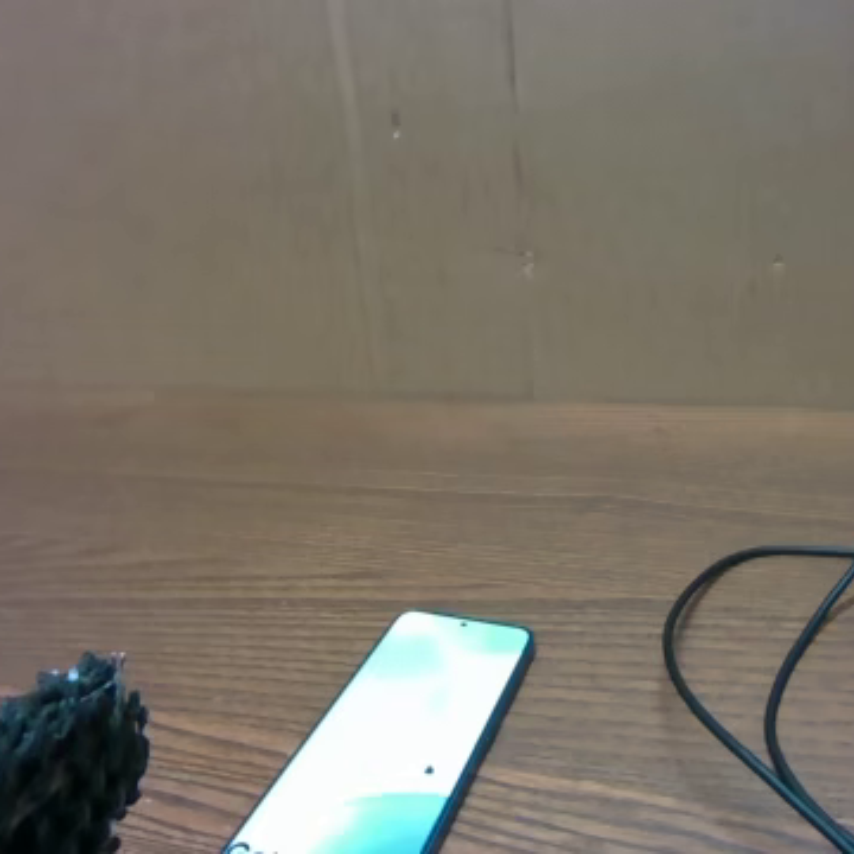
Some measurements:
How much further along its pointing direction must the tool tip go to reach the level of the phone (millimeters)? Leave out the unit. Answer: 146
Across and up/down, how far is the phone from where the TCP is pointing (millimeters)? Leave out the unit. Positive means right and down. Answer: [-62, 185]
